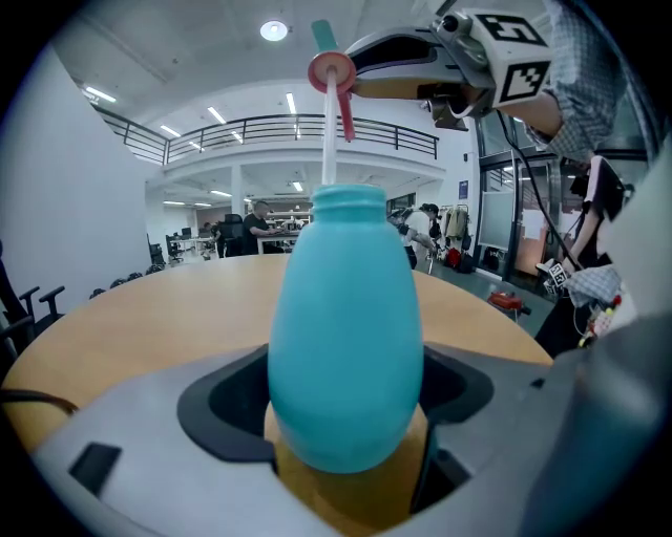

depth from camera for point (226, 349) 0.15 metres
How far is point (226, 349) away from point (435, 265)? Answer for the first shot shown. 4.11 metres
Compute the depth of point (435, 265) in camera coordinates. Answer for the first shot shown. 3.44 metres
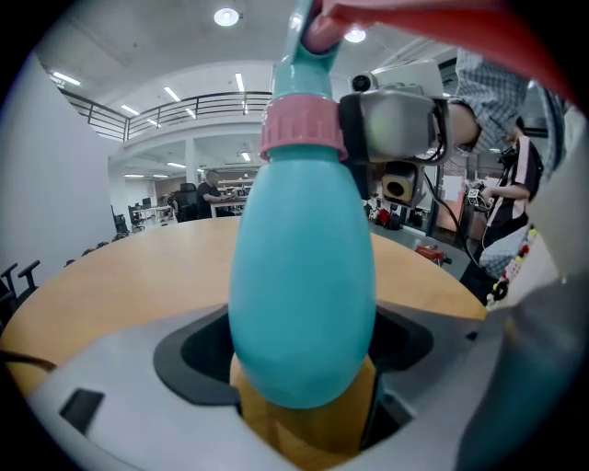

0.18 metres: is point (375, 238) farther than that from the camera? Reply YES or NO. YES
